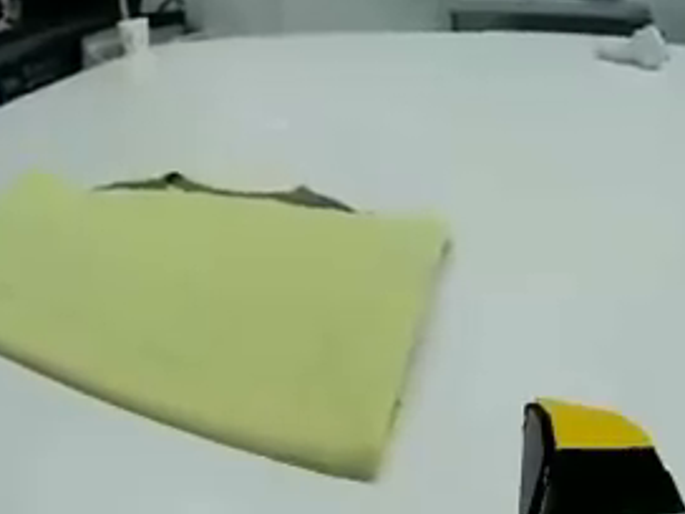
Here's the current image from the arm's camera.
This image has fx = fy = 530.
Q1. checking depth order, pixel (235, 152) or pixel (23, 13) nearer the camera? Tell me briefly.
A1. Of pixel (235, 152) and pixel (23, 13), the camera is closer to pixel (235, 152).

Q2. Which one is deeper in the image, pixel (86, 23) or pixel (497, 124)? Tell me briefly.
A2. Comparing how far pixel (497, 124) and pixel (86, 23) are from the camera, the farther is pixel (86, 23).

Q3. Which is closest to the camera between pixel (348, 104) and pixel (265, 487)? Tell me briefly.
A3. Between pixel (348, 104) and pixel (265, 487), the one closer to the camera is pixel (265, 487).

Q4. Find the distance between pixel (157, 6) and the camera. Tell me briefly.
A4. From where the picture was taken, pixel (157, 6) is about 235.9 centimeters away.

